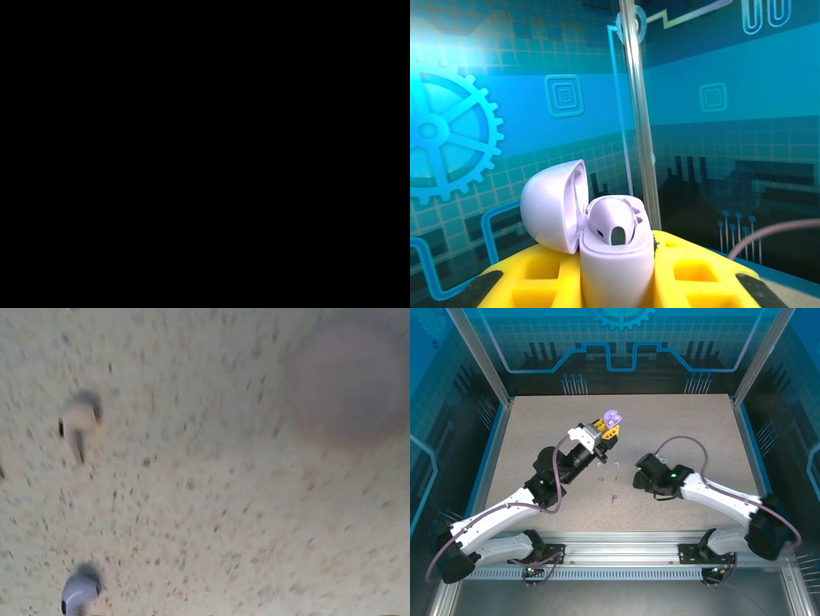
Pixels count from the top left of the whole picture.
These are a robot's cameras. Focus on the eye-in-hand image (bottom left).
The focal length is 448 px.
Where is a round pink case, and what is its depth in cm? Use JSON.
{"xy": [353, 385], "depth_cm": 17.8}
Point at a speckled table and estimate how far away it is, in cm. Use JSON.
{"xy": [246, 526], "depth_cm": 19.5}
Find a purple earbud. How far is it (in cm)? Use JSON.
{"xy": [79, 592], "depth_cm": 21.4}
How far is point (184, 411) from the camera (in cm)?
20.1
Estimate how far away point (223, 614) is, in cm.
20.0
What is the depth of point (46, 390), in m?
0.22
